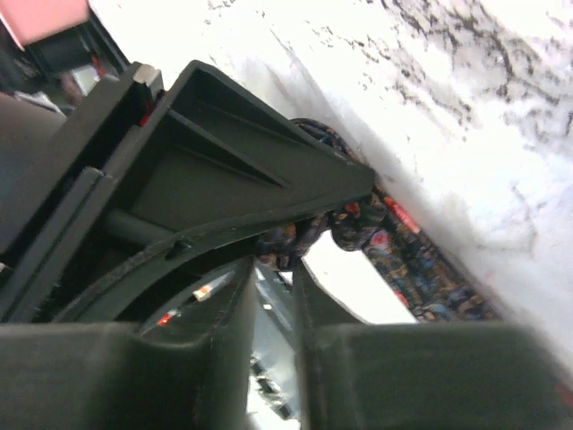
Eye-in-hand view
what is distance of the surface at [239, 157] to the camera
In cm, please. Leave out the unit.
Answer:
11.9
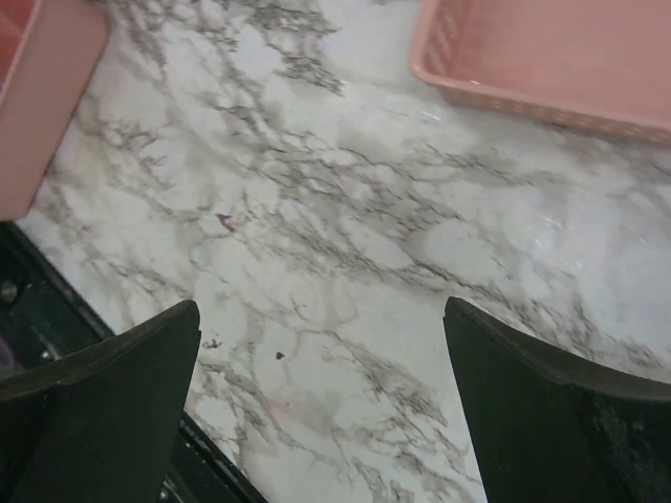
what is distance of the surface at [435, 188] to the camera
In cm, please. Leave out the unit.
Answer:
34.6
